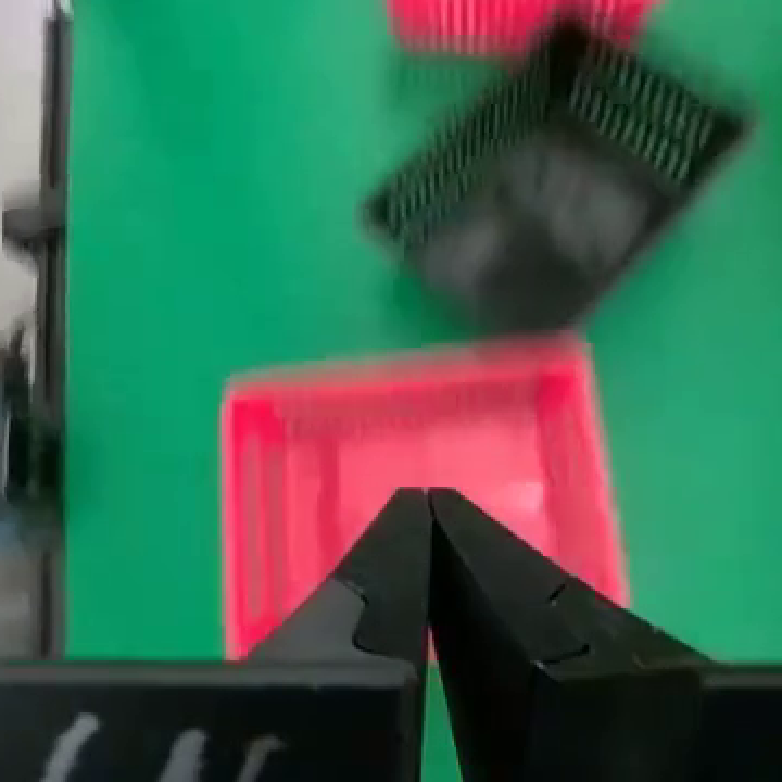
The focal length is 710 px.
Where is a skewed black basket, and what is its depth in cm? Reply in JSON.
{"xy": [522, 209], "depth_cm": 36.1}
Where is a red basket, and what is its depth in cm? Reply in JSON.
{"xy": [470, 420], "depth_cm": 33.1}
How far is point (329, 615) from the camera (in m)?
0.07
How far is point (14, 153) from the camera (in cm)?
150.9
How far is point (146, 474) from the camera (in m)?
0.35
